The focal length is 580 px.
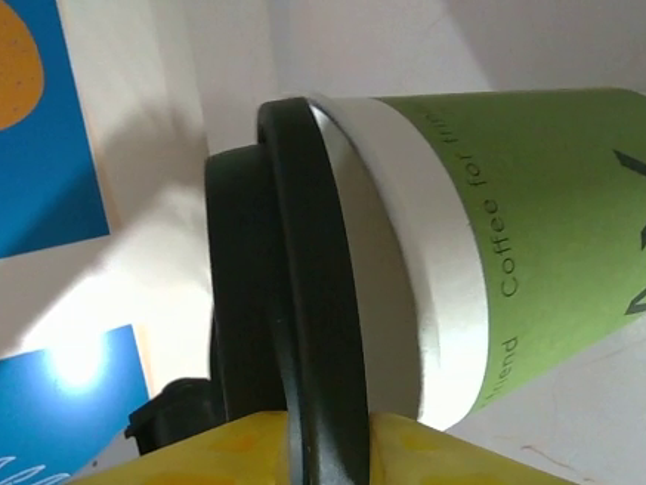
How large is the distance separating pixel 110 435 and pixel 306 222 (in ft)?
2.620

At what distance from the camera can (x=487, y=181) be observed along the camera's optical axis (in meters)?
0.105

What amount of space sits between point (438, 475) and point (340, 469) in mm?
21

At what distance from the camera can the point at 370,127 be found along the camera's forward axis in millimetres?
104

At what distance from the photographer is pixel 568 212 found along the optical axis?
112 millimetres

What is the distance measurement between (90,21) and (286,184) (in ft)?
2.228

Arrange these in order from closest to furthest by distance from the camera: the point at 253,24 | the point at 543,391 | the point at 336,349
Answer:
the point at 336,349
the point at 543,391
the point at 253,24

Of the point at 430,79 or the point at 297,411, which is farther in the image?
the point at 430,79

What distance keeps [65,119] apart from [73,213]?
0.113m

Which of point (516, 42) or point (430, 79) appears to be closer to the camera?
point (516, 42)

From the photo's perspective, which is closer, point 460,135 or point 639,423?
point 460,135

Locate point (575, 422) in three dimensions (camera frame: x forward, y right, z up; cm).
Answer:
(22.8, 9.9, -7.0)

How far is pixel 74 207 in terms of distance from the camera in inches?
27.57

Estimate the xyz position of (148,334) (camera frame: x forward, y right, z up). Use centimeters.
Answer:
(77.7, -23.3, -12.3)

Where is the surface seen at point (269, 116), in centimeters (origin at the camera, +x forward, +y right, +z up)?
(10.3, -0.9, 2.2)

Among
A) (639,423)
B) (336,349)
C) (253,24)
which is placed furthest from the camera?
(253,24)

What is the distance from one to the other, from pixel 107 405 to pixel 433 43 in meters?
0.691

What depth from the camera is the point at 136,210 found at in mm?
735

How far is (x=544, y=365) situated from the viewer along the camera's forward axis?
12.2 cm

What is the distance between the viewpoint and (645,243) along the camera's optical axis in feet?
0.411

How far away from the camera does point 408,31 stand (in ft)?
0.877

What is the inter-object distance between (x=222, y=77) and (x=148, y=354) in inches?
15.91

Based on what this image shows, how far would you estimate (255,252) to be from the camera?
9.3 cm
